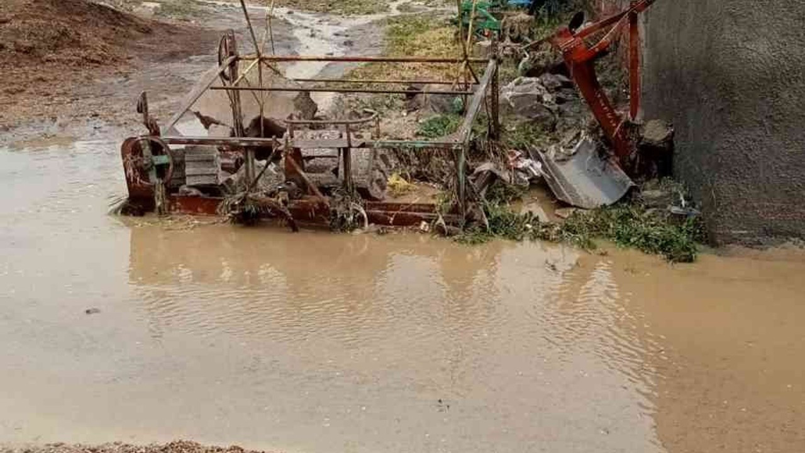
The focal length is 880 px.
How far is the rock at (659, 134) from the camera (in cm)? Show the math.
Endpoints: (640, 132), (673, 132)
Actual span ≈ 33.2 cm
Span in the image = 673 - 640 = 33 px
Depth = focal length * actual span / span in the image = 880 * 33.2 / 33 = 885.3 cm
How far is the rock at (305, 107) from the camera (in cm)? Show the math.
Endpoints: (305, 91), (305, 119)
Actual span ≈ 33.0 cm
Span in the image = 119 - 91 = 28 px
Depth = focal length * actual span / span in the image = 880 * 33.0 / 28 = 1037.1 cm
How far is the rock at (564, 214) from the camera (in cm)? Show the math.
Endpoints: (554, 213), (577, 209)
Actual span ≈ 23.5 cm
Span in the image = sqrt((577 - 554)^2 + (213 - 209)^2) = 23 px
Depth = focal length * actual span / span in the image = 880 * 23.5 / 23 = 899.1 cm
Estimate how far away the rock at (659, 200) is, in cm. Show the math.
Endpoints: (640, 197), (674, 200)
Actual span ≈ 32.6 cm
Span in the image = sqrt((674 - 640)^2 + (200 - 197)^2) = 34 px
Depth = focal length * actual span / span in the image = 880 * 32.6 / 34 = 843.8 cm
